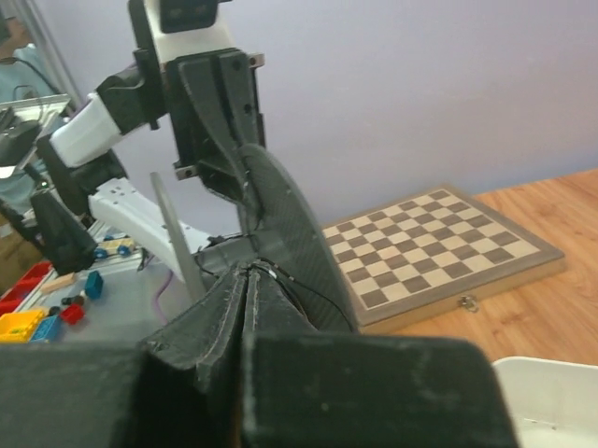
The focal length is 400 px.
1. How far are the spot at pixel (89, 318) and the spot at pixel (393, 204) from each other, in centimeters? A rough figure will do.
62 centimetres
2. From where this photo was taken, how far away is the spot at pixel (393, 204), in centimeters? A rough figure will do.
78 centimetres
3. Is the spot at pixel (562, 418) nearer the camera than the spot at pixel (89, 318), or is it the reverse?
The spot at pixel (562, 418)
4. What's the camera depth reading for the spot at pixel (547, 121), in centimeters? A rough figure will do.
76 centimetres
5. The spot at pixel (9, 193): less than 200 centimetres from camera? Write 1 for yes and 0 for no.
1
